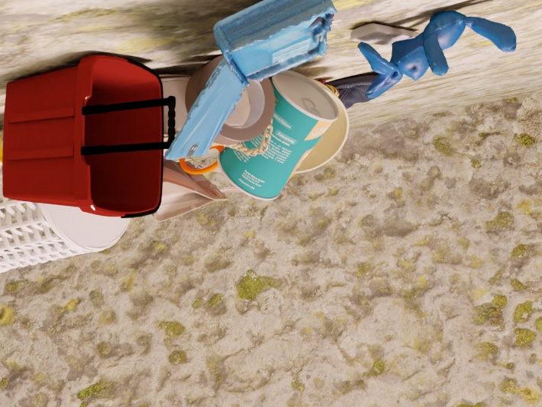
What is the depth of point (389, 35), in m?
0.782
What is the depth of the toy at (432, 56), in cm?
74.4
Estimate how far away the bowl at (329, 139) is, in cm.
101.7
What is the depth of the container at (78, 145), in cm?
64.6
